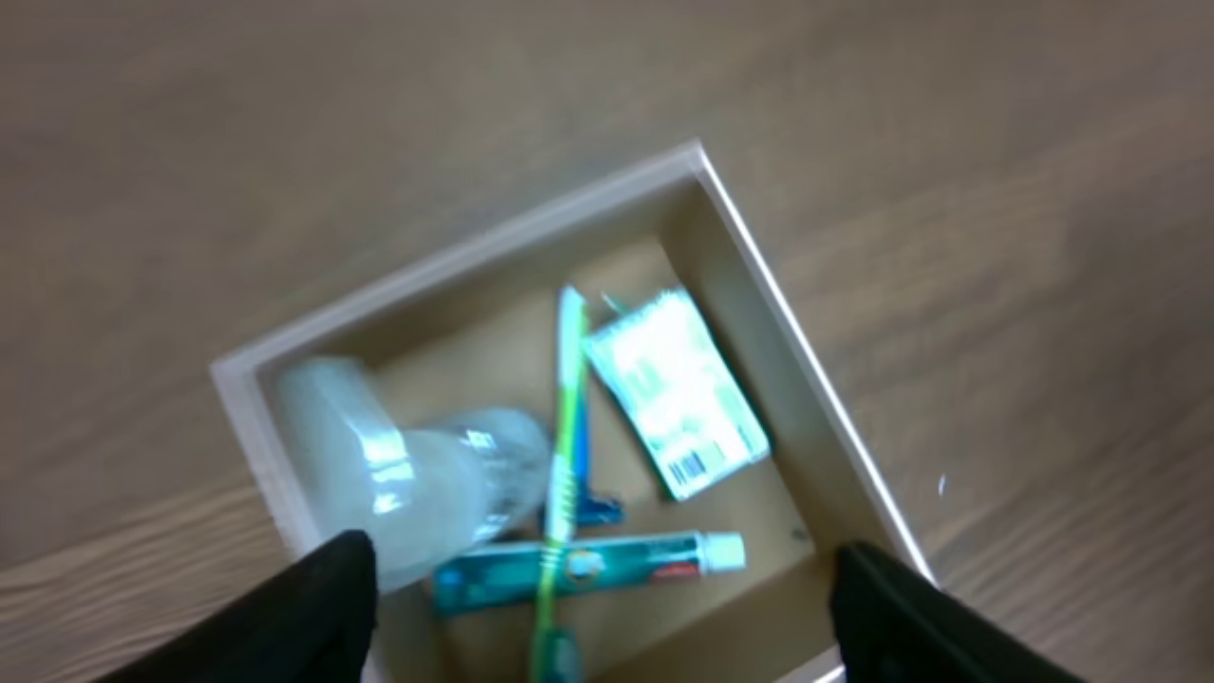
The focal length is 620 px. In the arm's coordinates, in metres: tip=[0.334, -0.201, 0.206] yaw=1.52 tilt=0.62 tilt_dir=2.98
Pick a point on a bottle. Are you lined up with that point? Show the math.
Bottle: at (437, 484)
Where the gripper would land if lowered straight down: (573, 482)
Gap right in the image ≈ -0.039 m
Gap up in the image ≈ 0.007 m
Image right, in the arm's axes = (cos(yaw), sin(yaw)) = (cos(1.52), sin(1.52)) = (0.051, 0.999)
Image up, in the arm's axes = (-sin(yaw), cos(yaw)) = (-0.999, 0.051)
Move = gap right · image right + gap up · image up = -0.039 · (0.051, 0.999) + 0.007 · (-0.999, 0.051) = (-0.009, -0.039) m
Target = tip + move = (0.334, -0.201) + (-0.009, -0.039) = (0.325, -0.240) m
Distance to move = √((-0.009)² + (-0.039)²) = 0.040 m
Lined up (within 0.02 m)? 0.040 ≥ 0.02, so no
